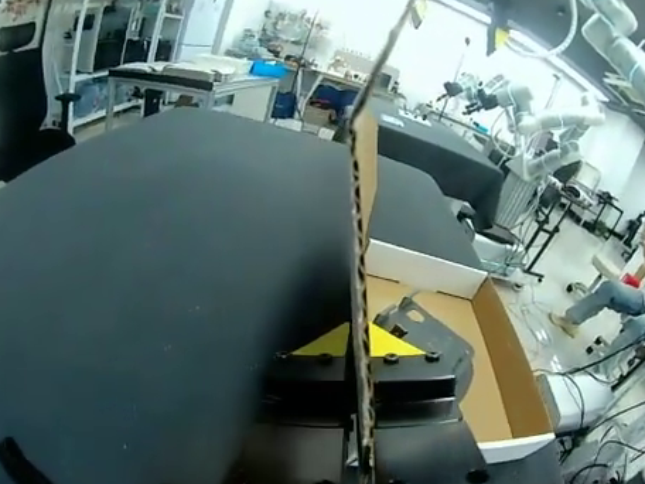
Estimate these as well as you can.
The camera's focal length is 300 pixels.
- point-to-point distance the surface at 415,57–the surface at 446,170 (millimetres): 3614
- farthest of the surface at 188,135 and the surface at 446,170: surface at 446,170
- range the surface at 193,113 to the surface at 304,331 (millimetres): 627
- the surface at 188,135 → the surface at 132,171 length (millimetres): 189
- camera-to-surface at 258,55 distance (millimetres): 3727
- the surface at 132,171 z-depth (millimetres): 355
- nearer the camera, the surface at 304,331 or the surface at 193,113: surface at 304,331
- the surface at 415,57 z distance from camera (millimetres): 3648
